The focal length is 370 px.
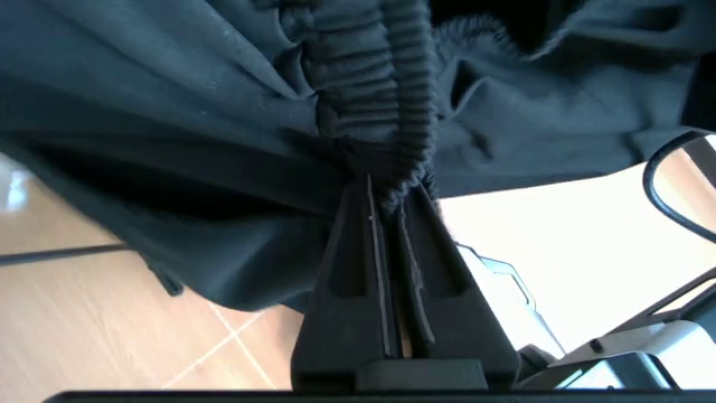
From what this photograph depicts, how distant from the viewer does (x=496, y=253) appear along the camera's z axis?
124.1cm

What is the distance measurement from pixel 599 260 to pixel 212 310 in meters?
1.31

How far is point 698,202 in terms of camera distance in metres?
1.27

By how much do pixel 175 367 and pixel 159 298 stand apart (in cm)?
22.5

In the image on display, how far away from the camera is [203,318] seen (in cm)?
117.4

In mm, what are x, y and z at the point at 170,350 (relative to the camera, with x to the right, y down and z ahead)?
(-585, 472, 1159)

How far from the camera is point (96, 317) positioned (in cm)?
118.1

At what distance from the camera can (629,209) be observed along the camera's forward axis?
126.4 cm

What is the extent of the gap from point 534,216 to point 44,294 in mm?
1660

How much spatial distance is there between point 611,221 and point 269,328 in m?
1.22

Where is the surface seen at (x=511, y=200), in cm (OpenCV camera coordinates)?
(54.8, -0.8, 126.1)

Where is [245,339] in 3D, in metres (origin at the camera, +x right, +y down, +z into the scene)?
(-0.346, 0.437, 1.164)

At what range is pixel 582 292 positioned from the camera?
48.34 inches

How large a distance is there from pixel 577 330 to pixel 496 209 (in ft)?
1.59

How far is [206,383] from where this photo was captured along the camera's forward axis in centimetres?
114.3

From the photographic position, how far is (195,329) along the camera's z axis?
1.17 m

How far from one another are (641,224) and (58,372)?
6.589 ft

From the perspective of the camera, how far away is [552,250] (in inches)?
48.93
